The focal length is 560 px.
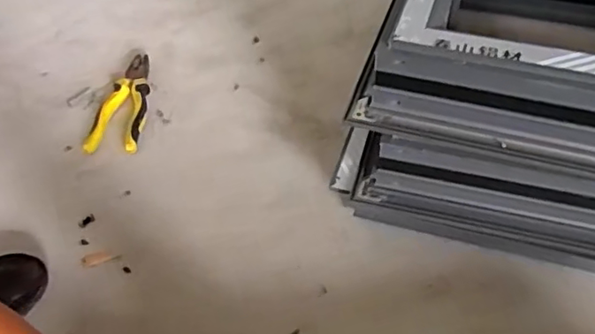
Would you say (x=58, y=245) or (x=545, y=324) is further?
(x=58, y=245)

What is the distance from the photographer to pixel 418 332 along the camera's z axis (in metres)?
0.555

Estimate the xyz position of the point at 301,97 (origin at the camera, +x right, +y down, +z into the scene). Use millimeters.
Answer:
(6, -98, 794)

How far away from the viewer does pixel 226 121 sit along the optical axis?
0.767m

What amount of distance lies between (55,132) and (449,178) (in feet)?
1.742

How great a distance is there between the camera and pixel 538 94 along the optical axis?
1.521ft

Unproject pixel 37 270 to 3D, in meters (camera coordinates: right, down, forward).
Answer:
(-0.270, 0.108, 0.583)

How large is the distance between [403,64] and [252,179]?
0.281 metres

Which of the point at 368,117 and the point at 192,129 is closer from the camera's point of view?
the point at 368,117

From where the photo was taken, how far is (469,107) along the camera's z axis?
0.492 metres

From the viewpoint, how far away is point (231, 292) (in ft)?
1.958

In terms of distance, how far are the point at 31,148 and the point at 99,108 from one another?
0.103 meters

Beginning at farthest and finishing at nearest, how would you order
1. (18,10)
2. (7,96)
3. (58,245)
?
1. (18,10)
2. (7,96)
3. (58,245)

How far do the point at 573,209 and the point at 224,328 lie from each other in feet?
1.165

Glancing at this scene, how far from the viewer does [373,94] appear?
0.516 metres

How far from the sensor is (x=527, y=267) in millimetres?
579

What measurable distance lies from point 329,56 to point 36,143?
43.6 centimetres

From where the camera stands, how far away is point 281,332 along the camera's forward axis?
56.5 centimetres

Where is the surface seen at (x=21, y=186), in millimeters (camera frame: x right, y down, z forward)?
(-345, 25, 703)

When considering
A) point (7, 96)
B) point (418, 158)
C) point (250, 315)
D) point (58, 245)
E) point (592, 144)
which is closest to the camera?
point (592, 144)

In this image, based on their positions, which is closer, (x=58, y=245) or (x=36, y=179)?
(x=58, y=245)

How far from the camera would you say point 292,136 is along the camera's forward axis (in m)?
0.742

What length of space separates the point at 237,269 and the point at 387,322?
0.561 feet
